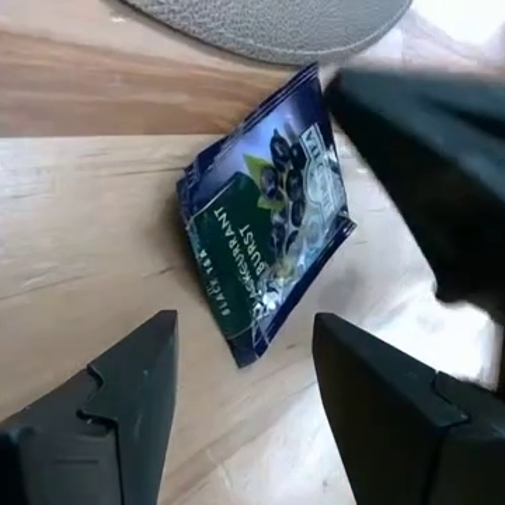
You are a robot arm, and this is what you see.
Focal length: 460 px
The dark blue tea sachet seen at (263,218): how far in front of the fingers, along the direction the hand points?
0.026 m
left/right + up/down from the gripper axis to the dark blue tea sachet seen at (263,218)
0.003 m right, 0.022 m up
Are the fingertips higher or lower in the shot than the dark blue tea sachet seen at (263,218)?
lower
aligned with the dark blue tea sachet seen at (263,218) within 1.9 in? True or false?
true
